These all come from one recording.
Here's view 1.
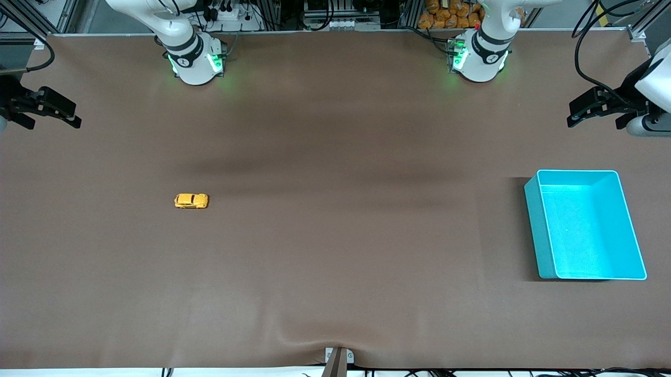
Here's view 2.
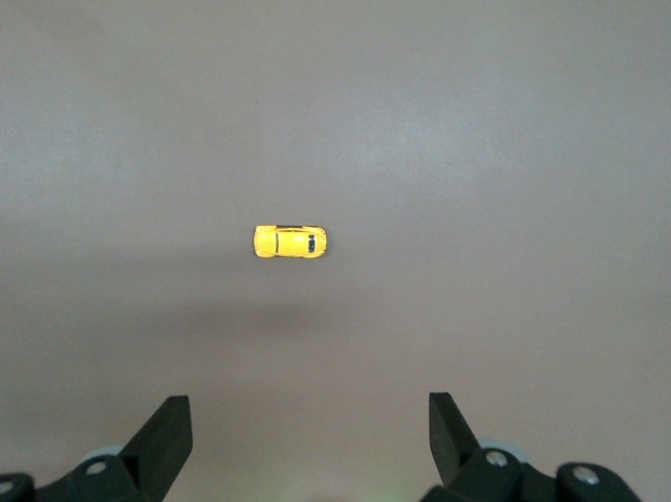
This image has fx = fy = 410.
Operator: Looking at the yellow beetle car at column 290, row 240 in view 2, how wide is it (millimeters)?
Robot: 44 mm
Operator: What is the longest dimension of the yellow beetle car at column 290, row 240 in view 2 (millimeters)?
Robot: 105 mm
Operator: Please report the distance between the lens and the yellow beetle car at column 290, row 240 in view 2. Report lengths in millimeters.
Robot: 568 mm
